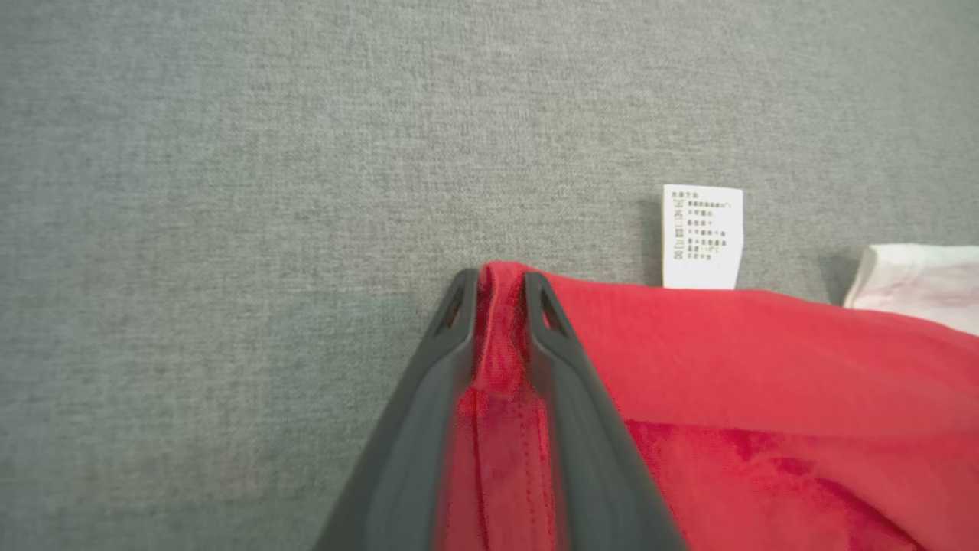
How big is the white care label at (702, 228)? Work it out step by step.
Physical size ≈ 3.1 cm
Edges: (702, 187), (702, 288)
Apparent size = 288 − 187 = 101 px
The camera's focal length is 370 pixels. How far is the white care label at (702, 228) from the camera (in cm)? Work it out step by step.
Distance = focal length × physical size / apparent size = 370 × 3.1 / 101 = 11.4 cm
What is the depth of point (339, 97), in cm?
10.5
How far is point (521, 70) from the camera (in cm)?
11.8
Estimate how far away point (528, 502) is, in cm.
9.6
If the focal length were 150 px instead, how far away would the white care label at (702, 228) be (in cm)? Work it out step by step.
Distance = focal length × physical size / apparent size = 150 × 3.1 / 101 = 4.6 cm
